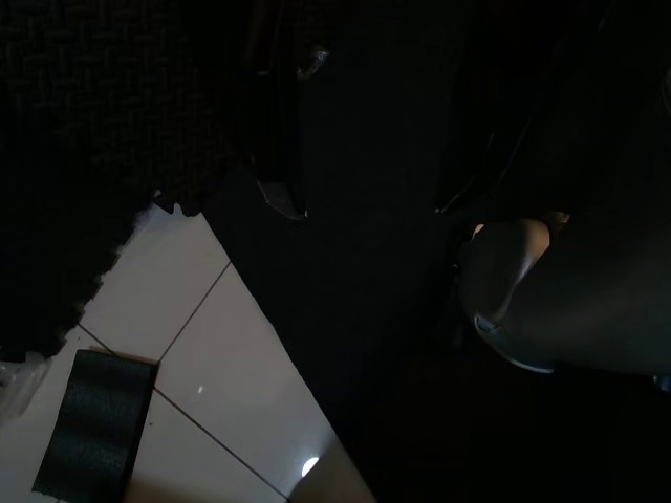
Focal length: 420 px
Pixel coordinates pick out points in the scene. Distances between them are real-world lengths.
| dist pixel (x=199, y=434) to pixel (x=58, y=439) | 8.9 inches |
| dist pixel (x=99, y=161) to pixel (x=341, y=337) | 16.8 inches |
| dist pixel (x=151, y=125) to pixel (x=279, y=283) | 11.8 inches |
